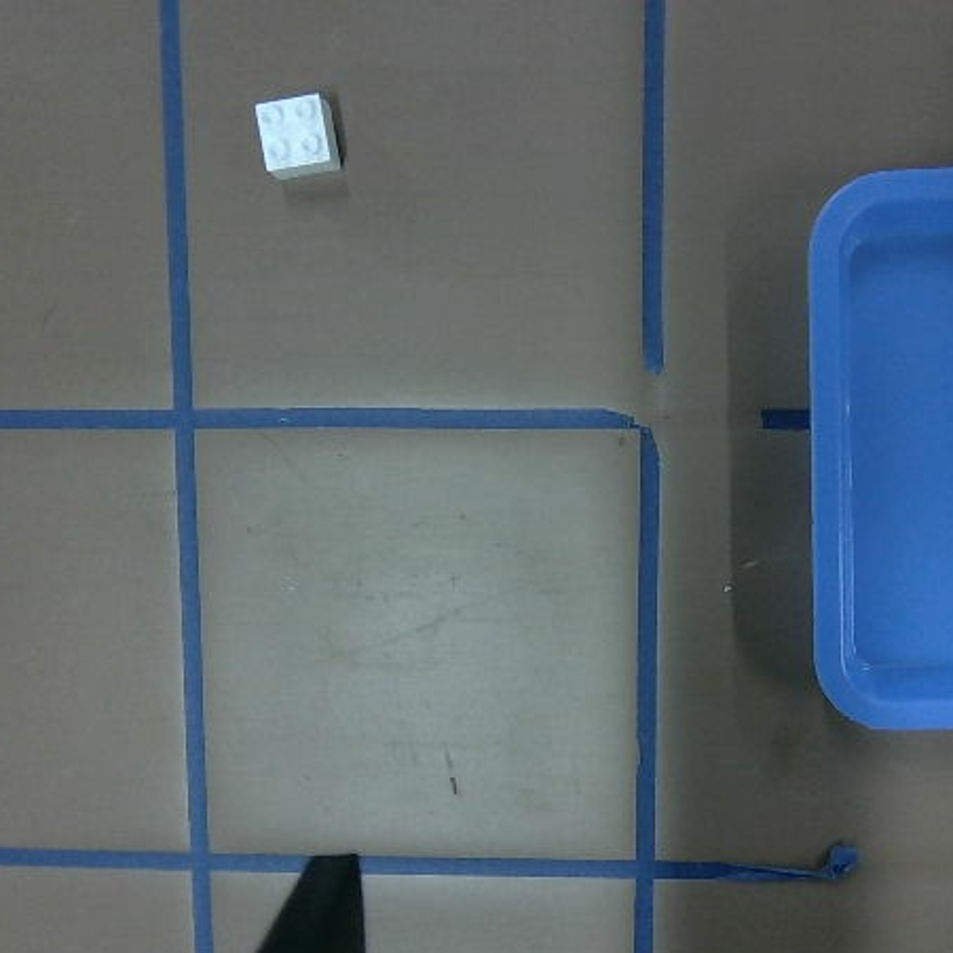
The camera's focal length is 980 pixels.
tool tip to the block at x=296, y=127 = 0.434 m
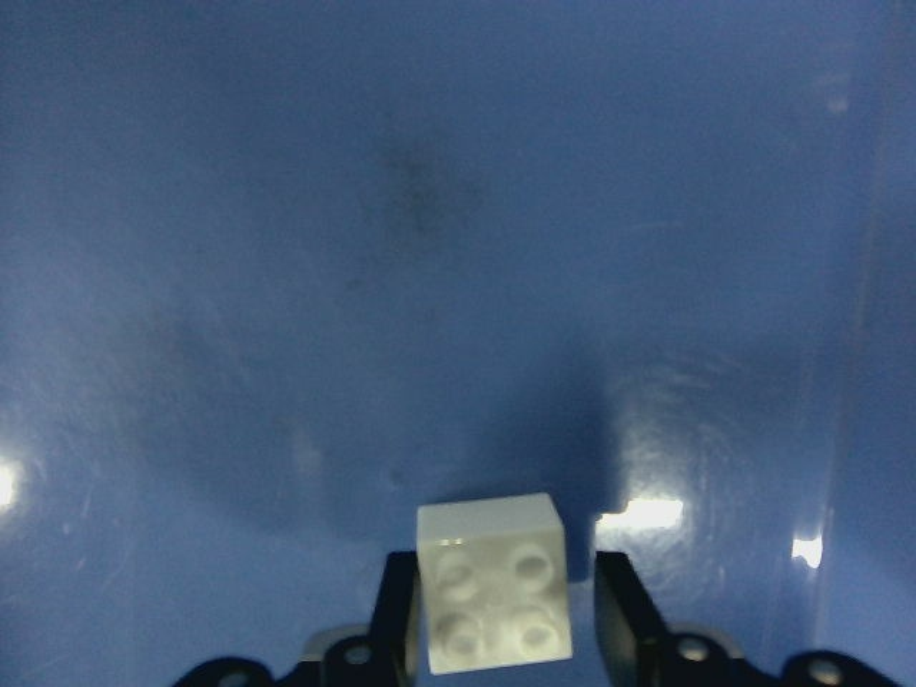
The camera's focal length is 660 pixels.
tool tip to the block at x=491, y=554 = 0.016 m
